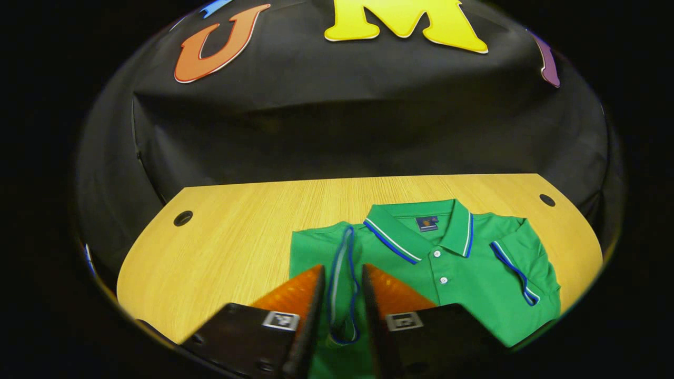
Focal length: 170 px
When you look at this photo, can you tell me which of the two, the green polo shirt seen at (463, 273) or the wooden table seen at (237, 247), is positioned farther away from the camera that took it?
The wooden table
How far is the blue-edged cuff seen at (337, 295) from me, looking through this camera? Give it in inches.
Roughly 5.5 inches
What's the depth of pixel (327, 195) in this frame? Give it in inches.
Roughly 12.1 inches
